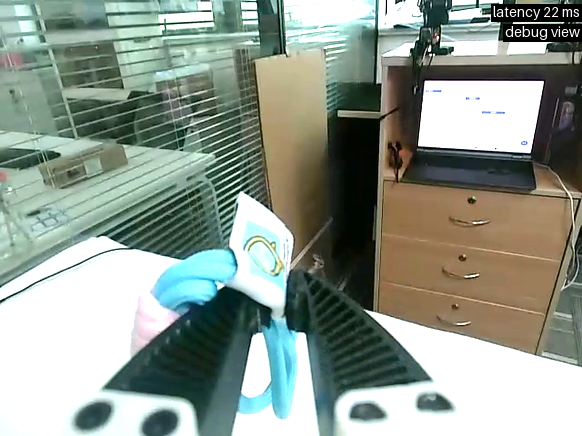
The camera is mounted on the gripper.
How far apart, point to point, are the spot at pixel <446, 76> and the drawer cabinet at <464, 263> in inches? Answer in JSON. {"result_in": 22.4}
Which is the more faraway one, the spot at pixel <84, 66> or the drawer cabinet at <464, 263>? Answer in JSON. {"result": "drawer cabinet at <464, 263>"}
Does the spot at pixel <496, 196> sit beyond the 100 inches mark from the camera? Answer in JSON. {"result": false}
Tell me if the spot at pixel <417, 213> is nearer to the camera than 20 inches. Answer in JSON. {"result": false}
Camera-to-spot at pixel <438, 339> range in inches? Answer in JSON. {"result_in": 19.9}
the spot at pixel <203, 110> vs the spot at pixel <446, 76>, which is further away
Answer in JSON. {"result": "spot at pixel <446, 76>"}
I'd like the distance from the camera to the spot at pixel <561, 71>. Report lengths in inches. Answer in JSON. {"result_in": 42.6}
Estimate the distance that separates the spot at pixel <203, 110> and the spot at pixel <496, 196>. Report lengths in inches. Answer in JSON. {"result_in": 31.8}
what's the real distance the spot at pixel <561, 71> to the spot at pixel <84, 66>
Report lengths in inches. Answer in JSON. {"result_in": 45.1}
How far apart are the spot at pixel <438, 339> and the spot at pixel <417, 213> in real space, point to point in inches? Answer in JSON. {"result_in": 31.3}
